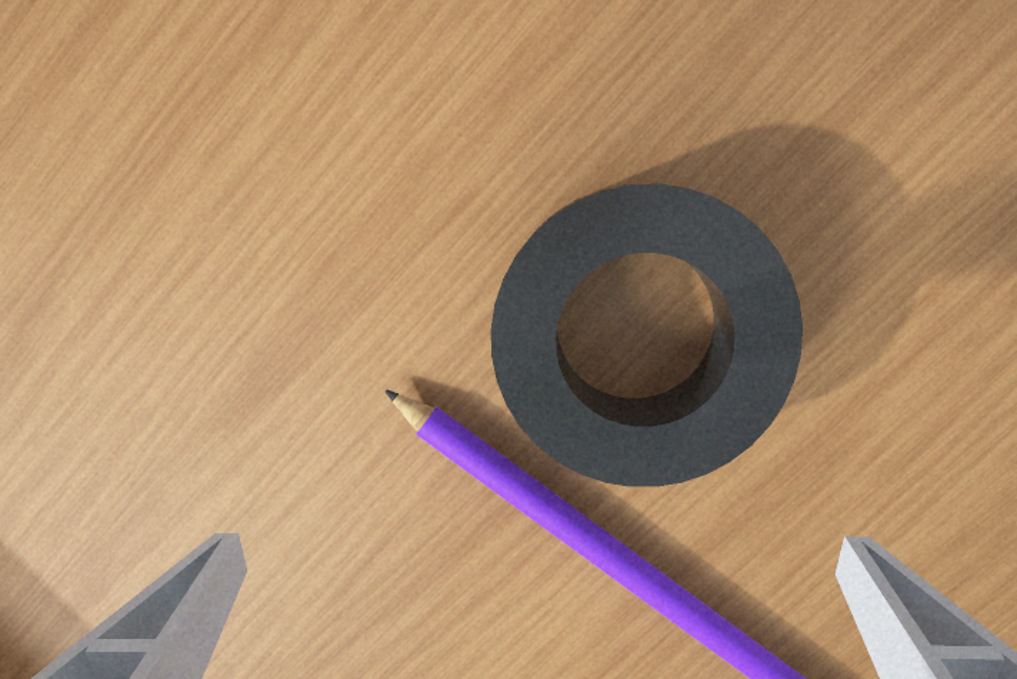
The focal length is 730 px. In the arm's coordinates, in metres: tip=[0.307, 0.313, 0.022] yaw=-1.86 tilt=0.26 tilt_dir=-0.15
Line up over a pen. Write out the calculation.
Pen: pixel (596, 543)
Where the gripper would land: (548, 430)
Error right in the picture ≈ 0.010 m
Error up in the picture ≈ -0.023 m
Picture right, in the arm's axes = (cos(yaw), sin(yaw)) = (cos(-1.86), sin(-1.86)) = (-0.285, -0.958)
Picture up, in the arm's axes = (-sin(yaw), cos(yaw)) = (0.958, -0.285)
Move = error right × picture right + error up × picture up = 0.010 × (-0.285, -0.958) + (-0.023) × (0.958, -0.285) = (-0.025, -0.003) m
Goal = tip + move = (0.307, 0.313) + (-0.025, -0.003) = (0.282, 0.310) m
Length of the move = √((-0.025)² + (-0.003)²) = 0.025 m
Lined up already (within 0.02 m)? 0.025 ≥ 0.02, so no
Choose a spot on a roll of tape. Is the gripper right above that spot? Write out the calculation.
Roll of tape: pixel (684, 412)
Where the gripper would land: (548, 430)
Error right in the picture ≈ 0.026 m
Error up in the picture ≈ 0.009 m
Picture right, in the arm's axes = (cos(yaw), sin(yaw)) = (cos(-1.86), sin(-1.86)) = (-0.285, -0.958)
Picture up, in the arm's axes = (-sin(yaw), cos(yaw)) = (0.958, -0.285)
Move = error right × picture right + error up × picture up = 0.026 × (-0.285, -0.958) + 0.009 × (0.958, -0.285) = (0.001, -0.027) m
Goal = tip + move = (0.307, 0.313) + (0.001, -0.027) = (0.308, 0.286) m
Length of the move = √(0.001² + (-0.027)²) = 0.027 m
Lined up (within 0.02 m)? 0.027 ≥ 0.02, so no
